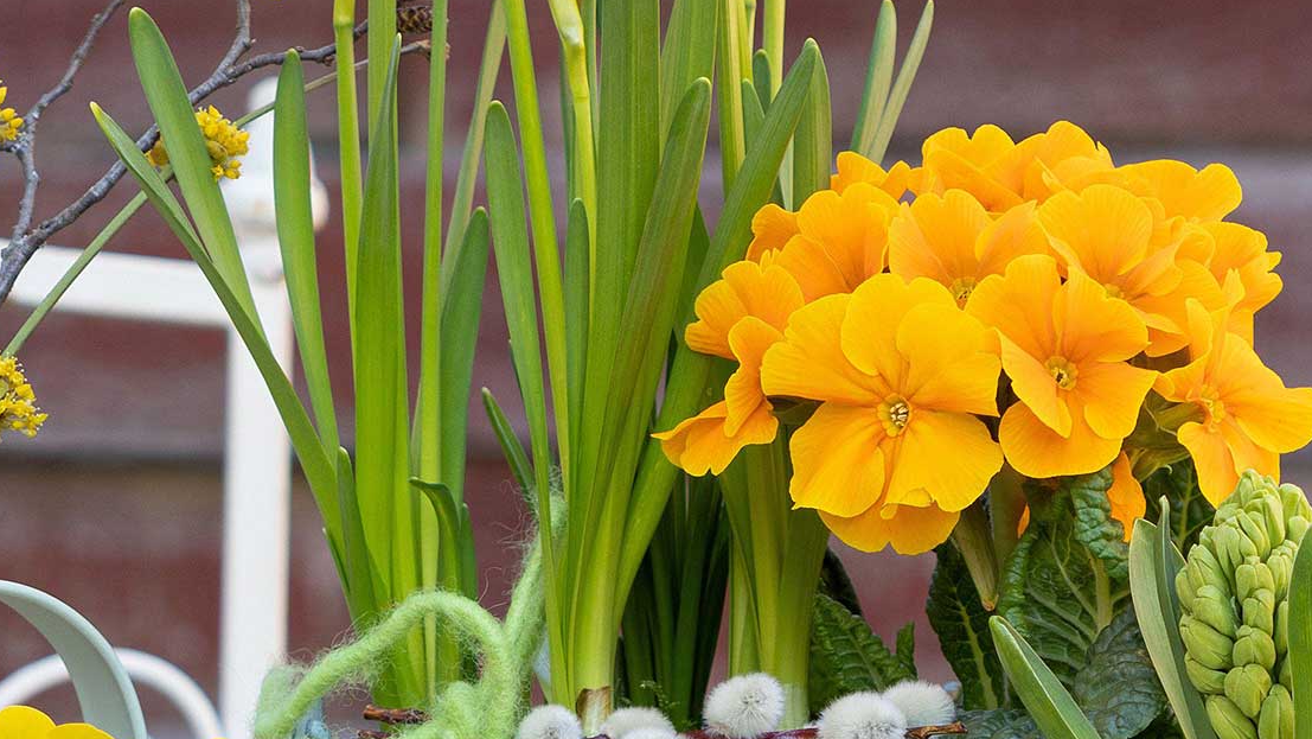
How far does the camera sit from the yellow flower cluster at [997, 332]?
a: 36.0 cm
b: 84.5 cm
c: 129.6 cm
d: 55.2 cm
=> b
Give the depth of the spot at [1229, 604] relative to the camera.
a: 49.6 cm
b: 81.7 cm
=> b
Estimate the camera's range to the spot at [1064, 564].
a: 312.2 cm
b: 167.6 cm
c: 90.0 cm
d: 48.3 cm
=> c
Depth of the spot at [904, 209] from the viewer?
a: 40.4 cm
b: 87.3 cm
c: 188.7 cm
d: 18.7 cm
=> b
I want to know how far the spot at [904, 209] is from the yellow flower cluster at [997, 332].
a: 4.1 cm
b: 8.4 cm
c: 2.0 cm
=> a
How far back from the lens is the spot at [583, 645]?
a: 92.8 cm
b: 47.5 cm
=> a
